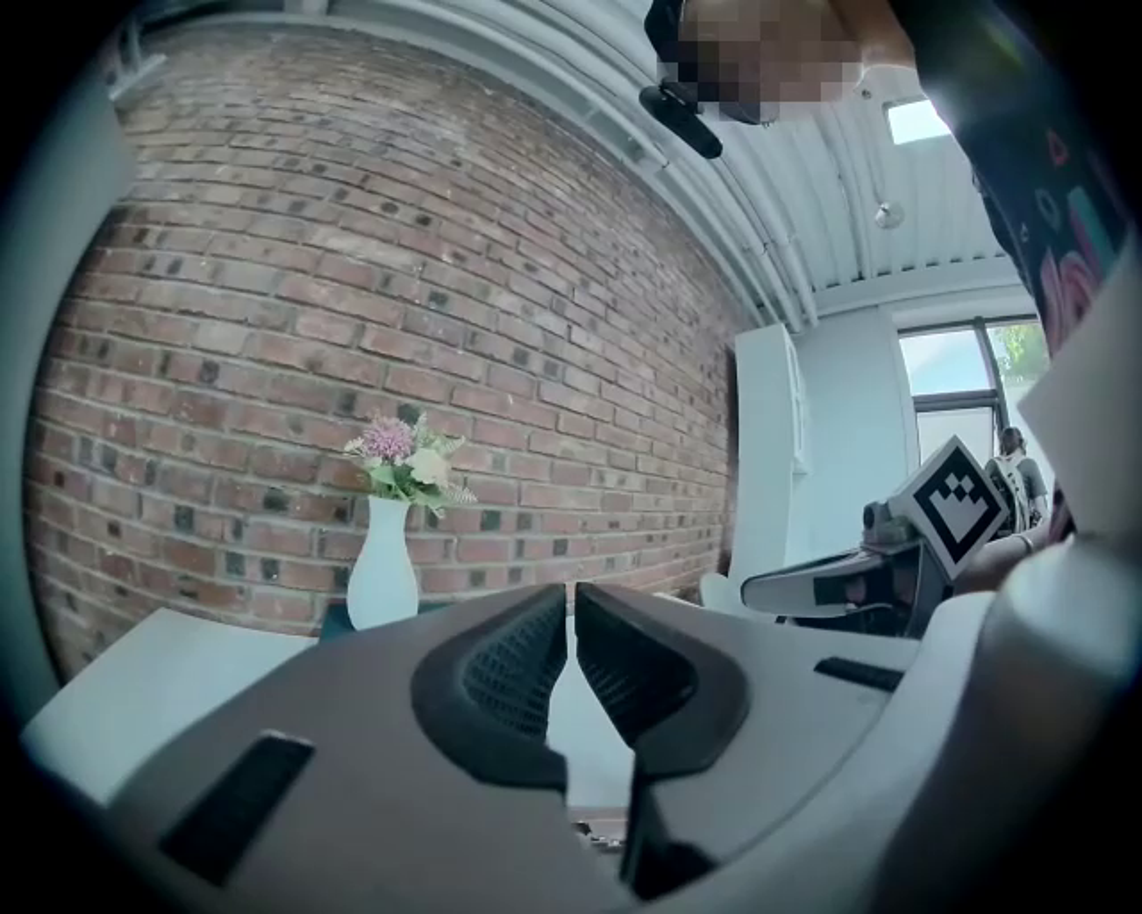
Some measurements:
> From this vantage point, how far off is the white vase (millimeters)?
Looks like 307 mm.
